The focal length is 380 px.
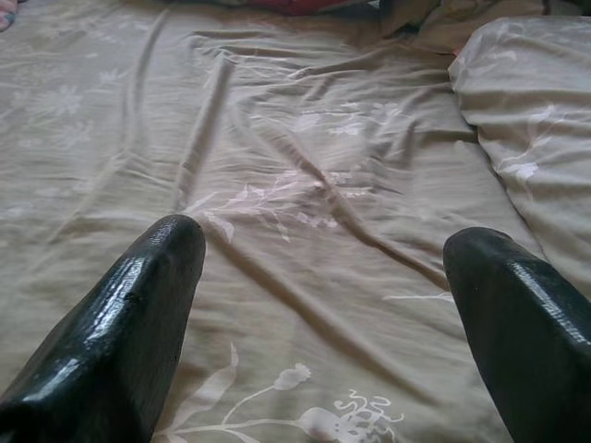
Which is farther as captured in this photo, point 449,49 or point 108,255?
point 449,49

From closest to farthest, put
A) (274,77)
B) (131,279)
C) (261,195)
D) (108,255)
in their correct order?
(131,279) → (108,255) → (261,195) → (274,77)

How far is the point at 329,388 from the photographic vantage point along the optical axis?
0.910 feet

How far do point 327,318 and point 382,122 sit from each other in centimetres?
35.1

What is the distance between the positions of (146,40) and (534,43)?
0.685 metres

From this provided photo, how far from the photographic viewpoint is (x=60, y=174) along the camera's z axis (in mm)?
455

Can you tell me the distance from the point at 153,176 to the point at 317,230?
0.707 feet

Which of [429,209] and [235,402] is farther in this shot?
[429,209]

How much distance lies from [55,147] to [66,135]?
0.029 metres

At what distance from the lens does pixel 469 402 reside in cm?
27.0

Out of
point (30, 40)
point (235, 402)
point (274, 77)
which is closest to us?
point (235, 402)

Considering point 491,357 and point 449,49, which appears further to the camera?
point 449,49

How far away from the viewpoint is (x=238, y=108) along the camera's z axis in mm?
577

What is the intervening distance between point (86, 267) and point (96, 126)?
0.883 feet

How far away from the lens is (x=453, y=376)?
284 millimetres

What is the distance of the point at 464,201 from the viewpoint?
0.439m

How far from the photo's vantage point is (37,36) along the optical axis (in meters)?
0.751

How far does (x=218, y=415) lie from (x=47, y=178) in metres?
0.365

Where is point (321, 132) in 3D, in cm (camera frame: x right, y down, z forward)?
(3.5, -12.9, 53.6)

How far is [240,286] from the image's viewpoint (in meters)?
0.338

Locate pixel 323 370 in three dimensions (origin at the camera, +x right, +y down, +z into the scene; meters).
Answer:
(0.020, 0.115, 0.287)

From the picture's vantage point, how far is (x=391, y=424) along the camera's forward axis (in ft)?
0.853

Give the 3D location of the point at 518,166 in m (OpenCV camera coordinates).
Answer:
(0.251, -0.063, 0.420)
